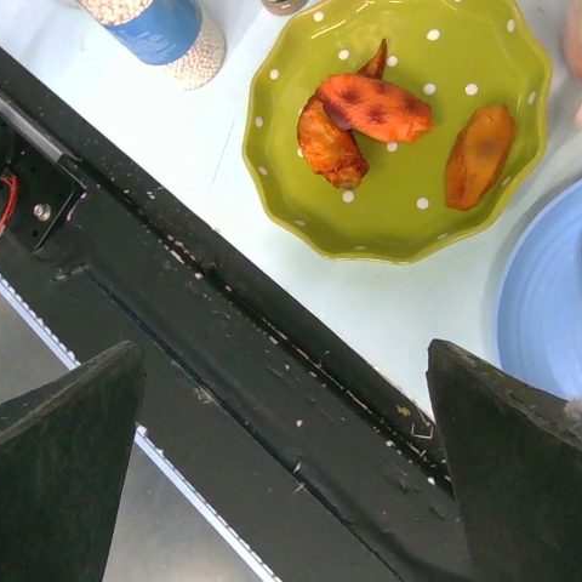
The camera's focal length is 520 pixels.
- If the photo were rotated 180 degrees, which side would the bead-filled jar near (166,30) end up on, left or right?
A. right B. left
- A
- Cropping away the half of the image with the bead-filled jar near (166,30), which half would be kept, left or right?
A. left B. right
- B
